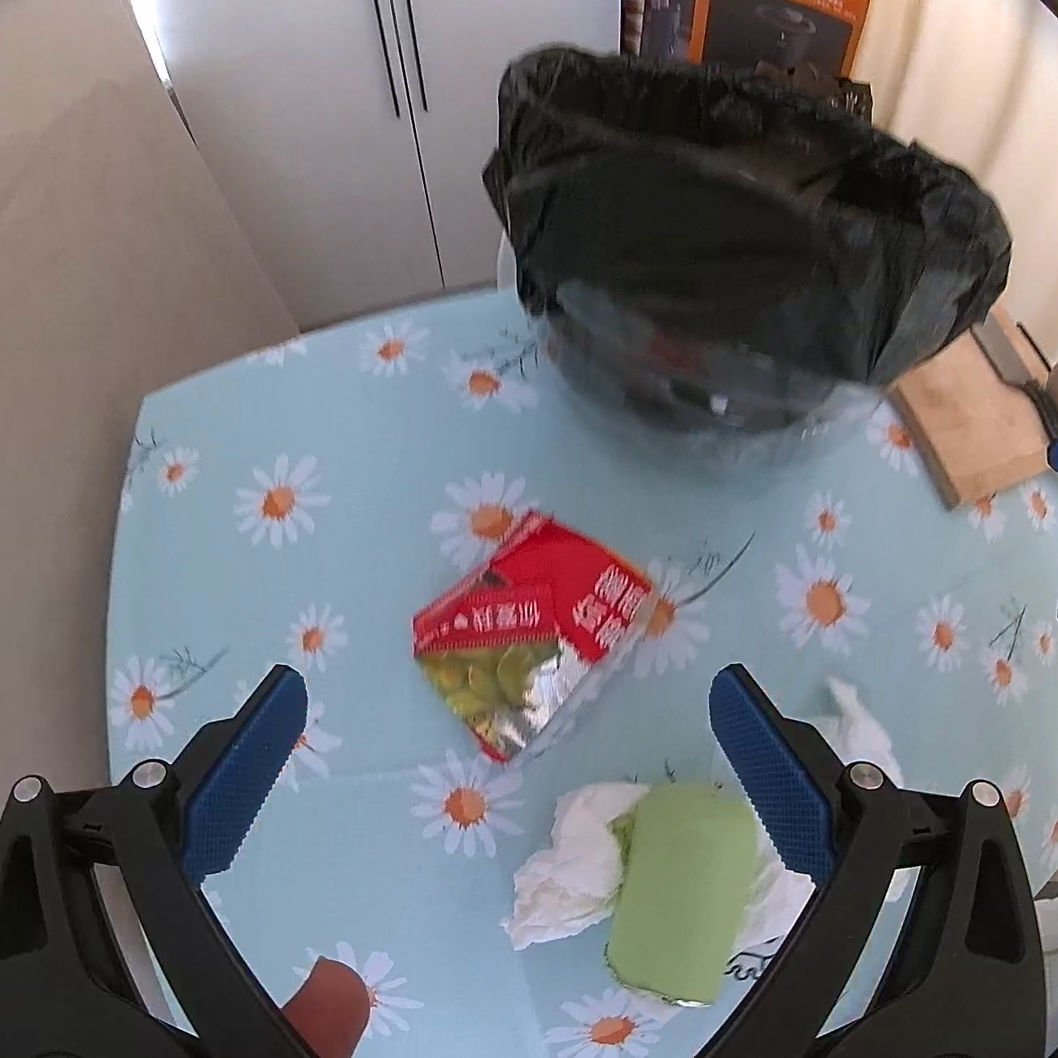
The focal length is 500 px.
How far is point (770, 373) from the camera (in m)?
0.17
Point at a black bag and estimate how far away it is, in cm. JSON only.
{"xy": [740, 215], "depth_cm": 11.6}
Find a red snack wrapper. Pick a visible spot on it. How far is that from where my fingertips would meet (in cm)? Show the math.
Where the fingertips would meet: at (505, 660), depth ≈ 13.1 cm
Red snack wrapper: at (549, 615), depth ≈ 23.7 cm
Forward = object depth − fingertip depth = 23.7 − 13.1 = 10.6 cm
Right of the fingertips ≈ 2.1 cm
Down from the fingertips ≈ 0.6 cm
Total distance = √(forward² + right² + down²) = √(10.6² + 2.1² + 0.6²) = 10.8 cm
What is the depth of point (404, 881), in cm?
19.6
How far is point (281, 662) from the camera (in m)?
0.25
